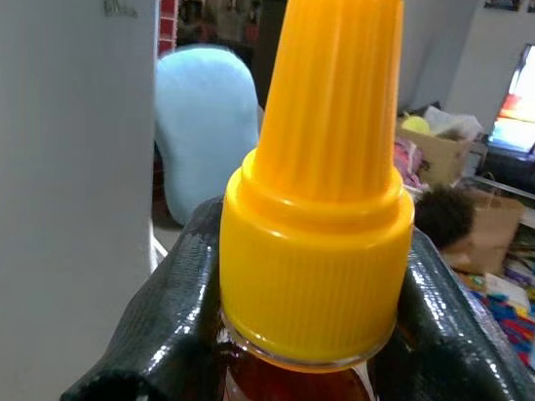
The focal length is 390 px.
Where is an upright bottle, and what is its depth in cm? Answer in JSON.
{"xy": [311, 205], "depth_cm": 5.5}
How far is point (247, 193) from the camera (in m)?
0.060
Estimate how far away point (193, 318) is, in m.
0.057
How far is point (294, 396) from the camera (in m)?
0.065
